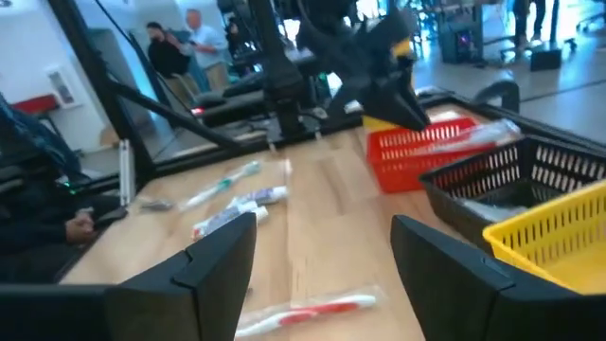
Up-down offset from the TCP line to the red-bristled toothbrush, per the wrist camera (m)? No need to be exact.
down: 0.15

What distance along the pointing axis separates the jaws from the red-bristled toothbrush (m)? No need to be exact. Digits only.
0.12

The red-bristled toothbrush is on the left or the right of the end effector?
right

